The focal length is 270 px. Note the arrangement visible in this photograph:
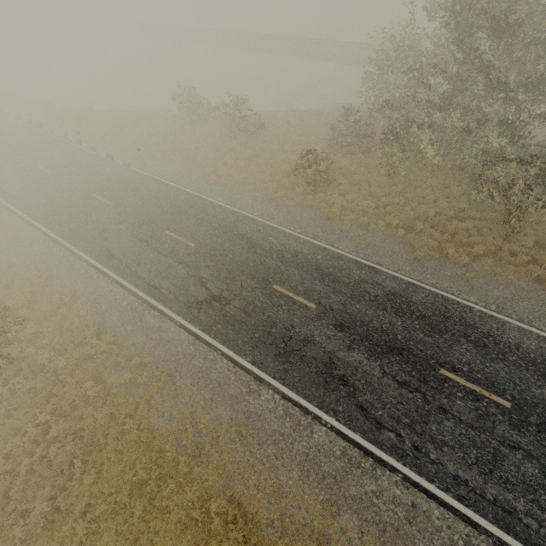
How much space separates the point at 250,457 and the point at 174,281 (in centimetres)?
836

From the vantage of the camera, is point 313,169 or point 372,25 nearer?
point 313,169

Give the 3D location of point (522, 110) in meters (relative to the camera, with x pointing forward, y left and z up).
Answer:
(12.29, -11.23, 7.32)

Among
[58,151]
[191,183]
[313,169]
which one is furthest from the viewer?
[58,151]

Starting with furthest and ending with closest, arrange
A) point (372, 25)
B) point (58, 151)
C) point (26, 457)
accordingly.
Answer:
point (372, 25), point (58, 151), point (26, 457)

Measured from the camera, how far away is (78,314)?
1293 centimetres

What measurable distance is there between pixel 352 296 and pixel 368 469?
6340 mm

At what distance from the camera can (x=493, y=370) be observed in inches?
392

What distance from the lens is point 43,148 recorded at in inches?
918

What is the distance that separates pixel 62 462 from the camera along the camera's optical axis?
359 inches

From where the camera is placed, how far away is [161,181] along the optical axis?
754 inches

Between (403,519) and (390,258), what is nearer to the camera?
(403,519)

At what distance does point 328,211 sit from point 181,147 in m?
14.0

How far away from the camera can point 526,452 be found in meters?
8.43

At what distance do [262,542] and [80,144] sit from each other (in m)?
28.1

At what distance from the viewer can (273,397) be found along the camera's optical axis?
10133mm

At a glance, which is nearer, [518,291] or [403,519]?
[403,519]

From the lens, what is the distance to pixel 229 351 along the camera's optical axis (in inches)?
441

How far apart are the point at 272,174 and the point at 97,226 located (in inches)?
457

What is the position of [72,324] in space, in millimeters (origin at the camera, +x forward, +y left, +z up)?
(12602, 9274, -2382)

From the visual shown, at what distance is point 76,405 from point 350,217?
1539 cm
